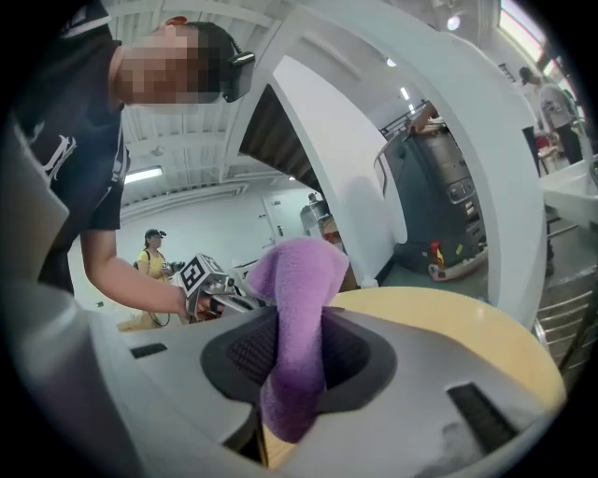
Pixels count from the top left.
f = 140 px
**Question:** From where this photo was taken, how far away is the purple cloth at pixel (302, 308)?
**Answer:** About 9 cm from the camera.

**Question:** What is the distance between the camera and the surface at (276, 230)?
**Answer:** Roughly 386 cm.

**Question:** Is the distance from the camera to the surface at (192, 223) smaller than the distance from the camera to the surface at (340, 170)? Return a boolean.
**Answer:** False

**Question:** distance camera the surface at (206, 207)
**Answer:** It's about 303 cm away.

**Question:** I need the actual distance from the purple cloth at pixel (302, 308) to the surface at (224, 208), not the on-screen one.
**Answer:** 373 cm

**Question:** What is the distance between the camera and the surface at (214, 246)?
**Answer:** Around 298 cm.

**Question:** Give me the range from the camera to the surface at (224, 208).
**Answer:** It's roughly 324 cm from the lens.

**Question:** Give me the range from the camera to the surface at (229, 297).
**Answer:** Its depth is about 26 cm.

